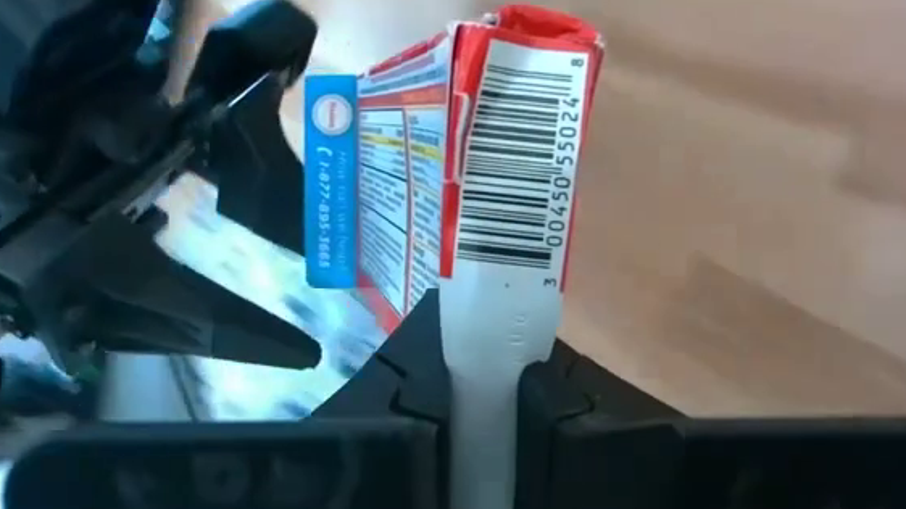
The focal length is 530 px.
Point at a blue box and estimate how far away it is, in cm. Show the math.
Pixel: (332, 102)
Edges: (331, 76), (331, 287)
Span in pixels = 287 - 76 = 211 px
Actual span ≈ 6.0 cm
Distance from the camera = focal length × actual span / span in pixels = 530 × 6.0 / 211 = 15.1 cm
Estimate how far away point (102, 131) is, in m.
0.15
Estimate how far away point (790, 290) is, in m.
0.13
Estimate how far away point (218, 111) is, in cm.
18.8
